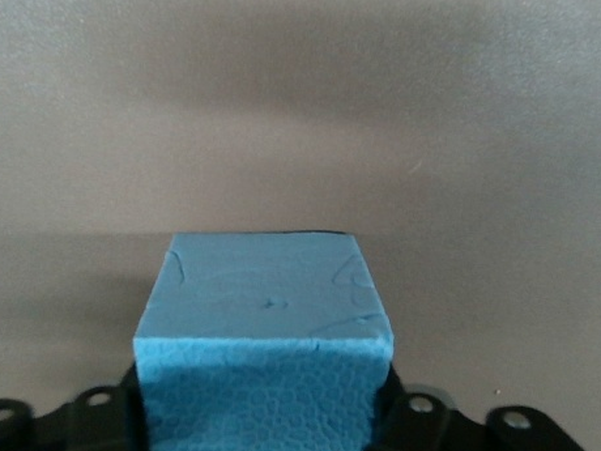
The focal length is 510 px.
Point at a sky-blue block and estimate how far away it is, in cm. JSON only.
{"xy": [264, 340], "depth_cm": 11.7}
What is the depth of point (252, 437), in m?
0.126
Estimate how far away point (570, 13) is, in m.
0.157
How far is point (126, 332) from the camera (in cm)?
17.3
